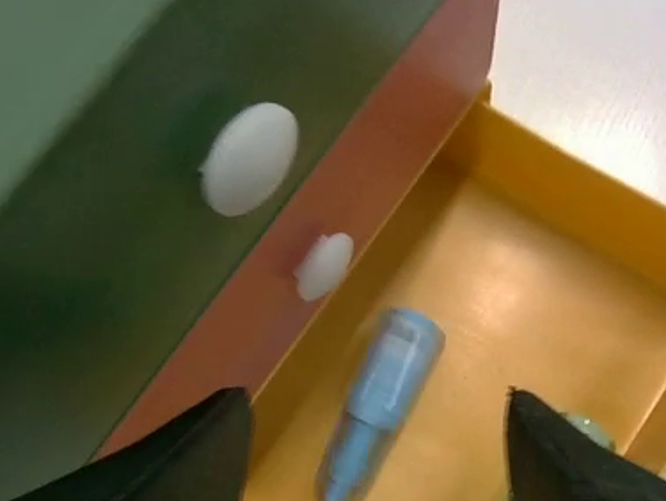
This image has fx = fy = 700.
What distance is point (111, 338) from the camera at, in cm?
That's 13.0 centimetres.
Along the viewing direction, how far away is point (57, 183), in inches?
Maybe 3.9 inches.
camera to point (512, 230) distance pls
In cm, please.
Depth: 30.1 centimetres.
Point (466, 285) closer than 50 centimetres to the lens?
Yes.
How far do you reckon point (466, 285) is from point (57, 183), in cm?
Estimated: 22.1 centimetres.
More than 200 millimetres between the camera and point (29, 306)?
No.
